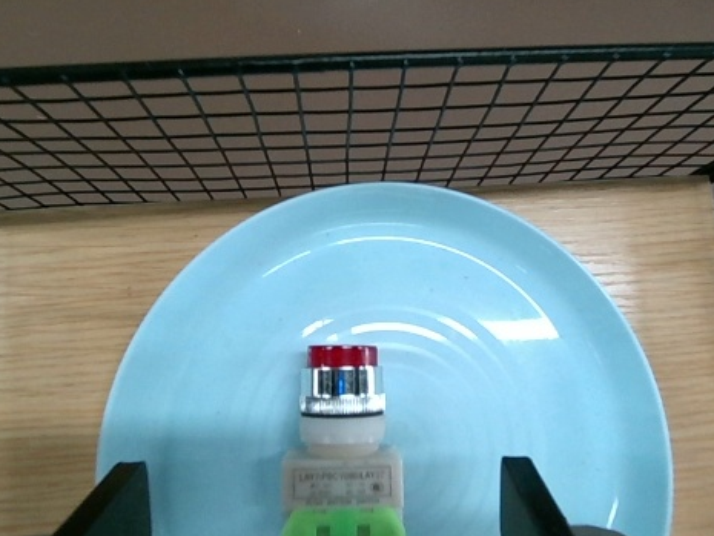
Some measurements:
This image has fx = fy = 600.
Q: Find out if the point at [542, 326] is farther than 10 cm from the camera
Yes or no?
A: Yes.
Q: Judging from the image, how far is the point at [194, 224] from the point at [542, 326]?
A: 13.3 cm.
Q: Along the viewing direction, how far away is the point at [642, 37]?
A: 42.6 cm.
